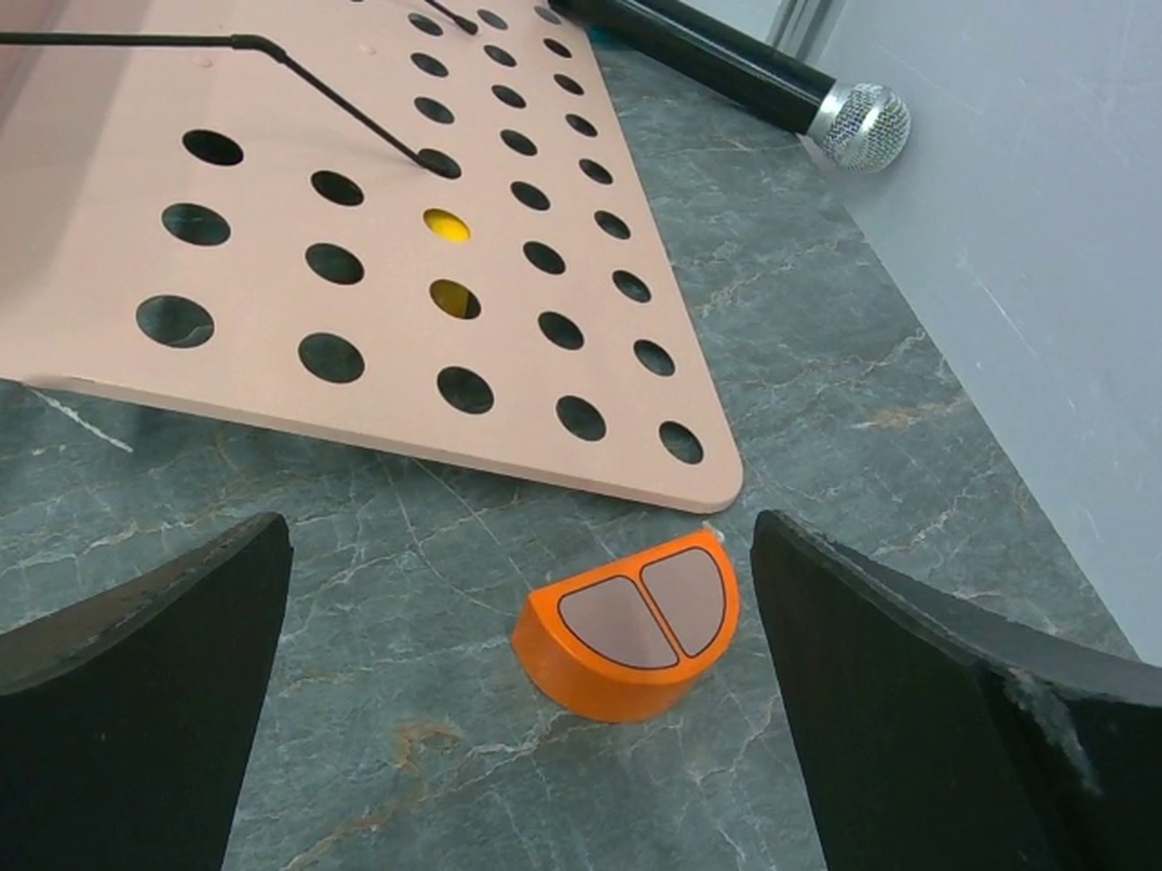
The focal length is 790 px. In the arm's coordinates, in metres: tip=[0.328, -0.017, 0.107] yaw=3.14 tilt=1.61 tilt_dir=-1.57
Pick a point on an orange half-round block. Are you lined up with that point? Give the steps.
Orange half-round block: at (621, 634)
Spot straight below the gripper: (462, 723)
Gap right in the image ≈ 0.039 m
Gap up in the image ≈ 0.015 m
Image right, in the arm's axes = (cos(yaw), sin(yaw)) = (cos(3.14), sin(3.14)) = (-1.000, 0.002)
Image up, in the arm's axes = (-sin(yaw), cos(yaw)) = (-0.002, -1.000)
Move = gap right × image right + gap up × image up = 0.039 × (-1.000, 0.002) + 0.015 × (-0.002, -1.000) = (-0.039, -0.015) m
New position = tip + move = (0.328, -0.017) + (-0.039, -0.015) = (0.289, -0.032) m
Distance to move = √((-0.039)² + (-0.015)²) = 0.042 m
Lined up (within 0.02 m)? 0.042 ≥ 0.02, so no
